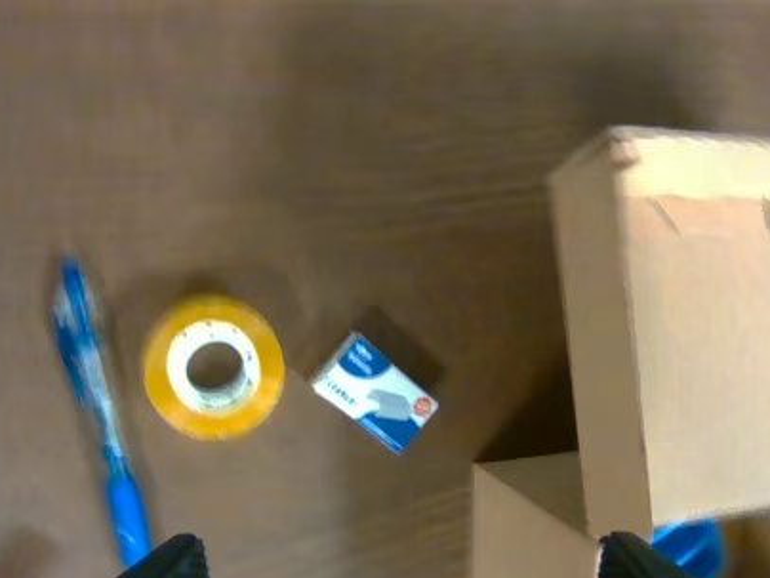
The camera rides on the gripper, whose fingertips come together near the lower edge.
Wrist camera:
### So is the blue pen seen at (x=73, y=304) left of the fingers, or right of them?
I'd say left.

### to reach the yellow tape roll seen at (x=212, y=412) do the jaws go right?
No.

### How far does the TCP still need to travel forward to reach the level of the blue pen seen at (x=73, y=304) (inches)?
6.0 inches from the fingertips.

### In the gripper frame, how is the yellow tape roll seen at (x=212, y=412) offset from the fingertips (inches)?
You'd move 3.2 inches to the left, 2.5 inches down and 5.6 inches forward.

